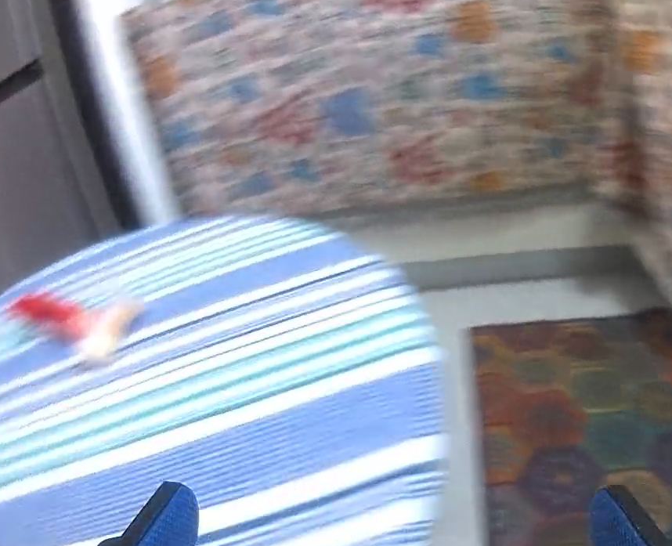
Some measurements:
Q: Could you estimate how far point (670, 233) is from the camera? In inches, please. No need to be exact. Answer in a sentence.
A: Relative to the camera, point (670, 233) sits at a depth of 28 in.
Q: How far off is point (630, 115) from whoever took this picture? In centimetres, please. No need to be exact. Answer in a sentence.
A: Seen from the camera, point (630, 115) lies at a depth of 76 cm.
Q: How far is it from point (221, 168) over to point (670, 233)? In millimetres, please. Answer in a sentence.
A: The distance from point (221, 168) to point (670, 233) is 903 mm.
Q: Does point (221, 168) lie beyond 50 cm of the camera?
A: Yes
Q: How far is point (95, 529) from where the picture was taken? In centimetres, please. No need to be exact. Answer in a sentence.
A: Point (95, 529) lies at roughly 21 cm from the camera.
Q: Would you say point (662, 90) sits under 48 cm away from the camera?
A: No
